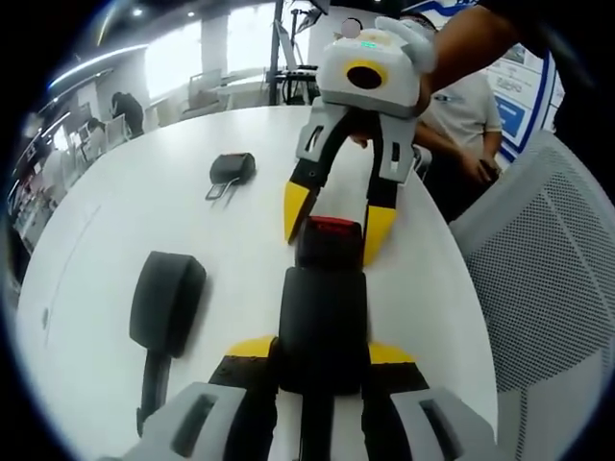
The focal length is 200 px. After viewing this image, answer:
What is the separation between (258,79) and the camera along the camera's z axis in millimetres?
1612

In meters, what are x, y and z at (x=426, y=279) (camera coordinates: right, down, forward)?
(0.098, 0.033, 0.159)

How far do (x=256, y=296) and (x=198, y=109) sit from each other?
2.54 m

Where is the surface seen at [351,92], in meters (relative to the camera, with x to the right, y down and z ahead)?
(0.027, -0.116, 0.124)

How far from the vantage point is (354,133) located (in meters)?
0.19

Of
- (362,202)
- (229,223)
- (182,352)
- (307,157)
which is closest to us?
(182,352)

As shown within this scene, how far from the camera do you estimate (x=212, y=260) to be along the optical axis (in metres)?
0.16

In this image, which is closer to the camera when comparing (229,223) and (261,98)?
(229,223)

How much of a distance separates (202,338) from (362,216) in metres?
0.18

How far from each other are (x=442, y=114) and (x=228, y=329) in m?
0.90

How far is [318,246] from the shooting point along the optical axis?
0.14 m

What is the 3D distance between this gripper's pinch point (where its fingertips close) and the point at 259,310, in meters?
0.05

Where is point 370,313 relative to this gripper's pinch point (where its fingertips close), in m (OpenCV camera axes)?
(0.037, -0.007, 0.024)

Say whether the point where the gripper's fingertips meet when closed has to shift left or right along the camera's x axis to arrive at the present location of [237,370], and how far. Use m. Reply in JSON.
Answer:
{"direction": "left", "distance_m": 0.037}

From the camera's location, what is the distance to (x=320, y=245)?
0.472 ft

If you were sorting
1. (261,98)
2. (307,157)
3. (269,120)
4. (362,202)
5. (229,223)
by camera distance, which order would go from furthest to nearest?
1. (261,98)
2. (269,120)
3. (362,202)
4. (229,223)
5. (307,157)

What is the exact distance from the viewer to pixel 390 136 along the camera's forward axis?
14.2 centimetres

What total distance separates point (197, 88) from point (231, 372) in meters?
2.83

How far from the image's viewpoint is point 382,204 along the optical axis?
0.487 feet

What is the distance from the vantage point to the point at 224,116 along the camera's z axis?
1.520ft

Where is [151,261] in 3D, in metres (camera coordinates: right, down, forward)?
(-0.135, 0.015, 0.126)

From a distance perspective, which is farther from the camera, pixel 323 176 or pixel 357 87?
pixel 323 176

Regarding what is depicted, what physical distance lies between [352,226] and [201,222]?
0.15 m

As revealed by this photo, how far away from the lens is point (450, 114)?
0.54m

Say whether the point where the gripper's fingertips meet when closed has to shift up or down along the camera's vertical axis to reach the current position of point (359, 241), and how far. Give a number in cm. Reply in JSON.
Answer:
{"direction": "up", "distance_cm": 6.0}

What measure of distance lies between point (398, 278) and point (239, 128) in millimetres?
433

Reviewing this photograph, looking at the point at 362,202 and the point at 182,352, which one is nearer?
the point at 182,352
